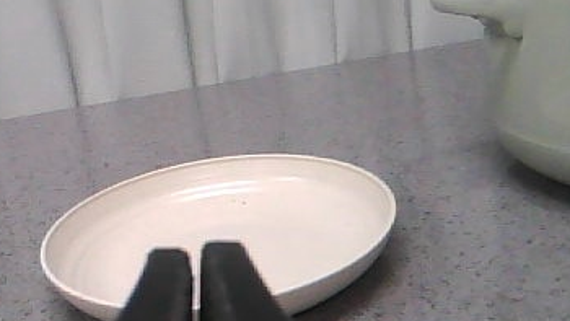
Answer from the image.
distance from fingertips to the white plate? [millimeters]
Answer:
Distance is 365 millimeters.
